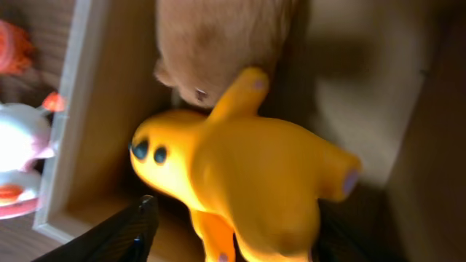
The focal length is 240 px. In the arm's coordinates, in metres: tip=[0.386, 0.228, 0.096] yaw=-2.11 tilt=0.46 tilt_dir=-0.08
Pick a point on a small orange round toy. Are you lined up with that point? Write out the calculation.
Small orange round toy: at (17, 48)
Going straight down, the gripper lands at: (230, 216)
Error right in the picture ~ -0.226 m
Error up in the picture ~ 0.109 m
Picture right, in the arm's axes = (cos(yaw), sin(yaw)) = (cos(-2.11), sin(-2.11)) = (-0.513, -0.858)
Picture up, in the arm's axes = (-sin(yaw), cos(yaw)) = (0.858, -0.513)
Move = error right * picture right + error up * picture up = -0.226 * (-0.513, -0.858) + 0.109 * (0.858, -0.513) = (0.209, 0.138) m
Target = tip + move = (0.386, 0.228) + (0.209, 0.138) = (0.595, 0.366) m
Length of the move = sqrt(0.209**2 + 0.138**2) = 0.250 m
Lined up (within 0.02 m)? 0.250 >= 0.02, so no
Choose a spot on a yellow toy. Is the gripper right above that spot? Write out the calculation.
Yellow toy: at (235, 161)
Going straight down, the gripper lands at: (230, 216)
Error right in the picture ~ 0.002 m
Error up in the picture ~ 0.022 m
Picture right, in the arm's axes = (cos(yaw), sin(yaw)) = (cos(-2.11), sin(-2.11)) = (-0.513, -0.858)
Picture up, in the arm's axes = (-sin(yaw), cos(yaw)) = (0.858, -0.513)
Move = error right * picture right + error up * picture up = 0.002 * (-0.513, -0.858) + 0.022 * (0.858, -0.513) = (0.018, -0.013) m
Target = tip + move = (0.386, 0.228) + (0.018, -0.013) = (0.404, 0.215) m
Length of the move = sqrt(0.018**2 + (-0.013)**2) = 0.022 m
Lined up (within 0.02 m)? 0.022 >= 0.02, so no
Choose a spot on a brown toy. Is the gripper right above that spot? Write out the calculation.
Brown toy: at (222, 36)
Going straight down, the gripper lands at: (230, 216)
Error right in the picture ~ -0.010 m
Error up in the picture ~ 0.081 m
Picture right, in the arm's axes = (cos(yaw), sin(yaw)) = (cos(-2.11), sin(-2.11)) = (-0.513, -0.858)
Picture up, in the arm's axes = (-sin(yaw), cos(yaw)) = (0.858, -0.513)
Move = error right * picture right + error up * picture up = -0.010 * (-0.513, -0.858) + 0.081 * (0.858, -0.513) = (0.075, -0.033) m
Target = tip + move = (0.386, 0.228) + (0.075, -0.033) = (0.461, 0.195) m
Length of the move = sqrt(0.075**2 + (-0.033)**2) = 0.082 m
Lined up (within 0.02 m)? 0.082 >= 0.02, so no
